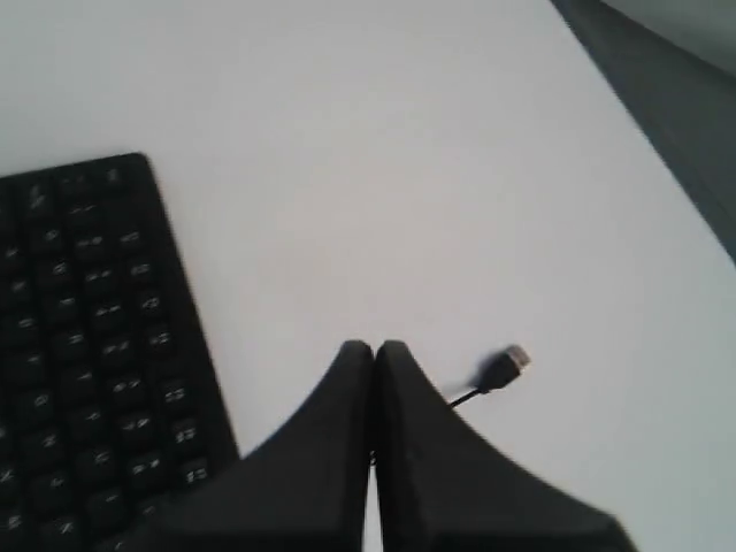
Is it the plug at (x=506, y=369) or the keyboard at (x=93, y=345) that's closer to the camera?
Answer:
The keyboard
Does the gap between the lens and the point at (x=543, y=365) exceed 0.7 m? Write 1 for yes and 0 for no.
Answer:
0
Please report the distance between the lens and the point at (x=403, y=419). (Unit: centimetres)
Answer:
8.3 cm
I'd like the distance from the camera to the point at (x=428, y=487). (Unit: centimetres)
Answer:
6.3 cm
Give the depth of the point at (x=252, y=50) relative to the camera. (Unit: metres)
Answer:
0.374 m
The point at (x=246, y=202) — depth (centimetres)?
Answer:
33.3 cm
